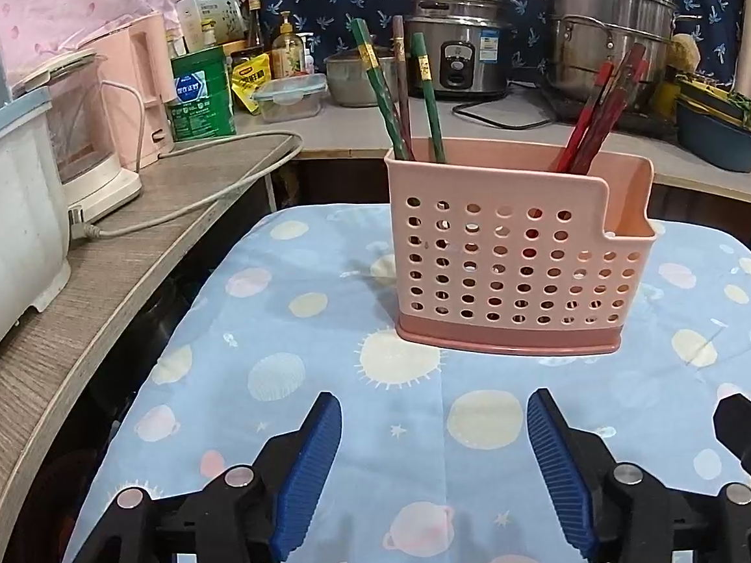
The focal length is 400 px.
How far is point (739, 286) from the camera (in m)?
0.36
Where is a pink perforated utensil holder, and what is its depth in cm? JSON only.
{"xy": [515, 256], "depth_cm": 25.4}
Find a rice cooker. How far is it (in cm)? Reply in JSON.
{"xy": [464, 27], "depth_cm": 69.1}
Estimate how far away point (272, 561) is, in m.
0.06
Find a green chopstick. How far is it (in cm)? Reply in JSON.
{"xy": [418, 42], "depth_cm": 24.7}
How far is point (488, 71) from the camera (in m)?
0.77
